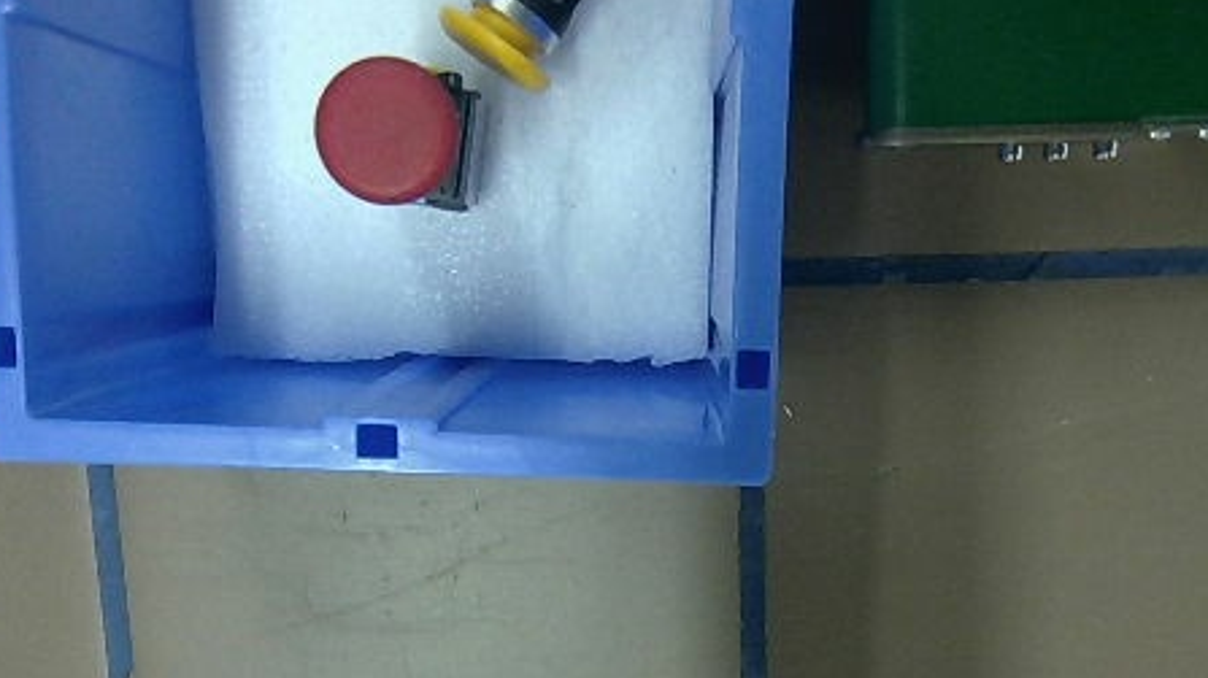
Prompt: Tell me the width of the red-capped button in the real world. [cm] No need to be exact.
Response: 4cm

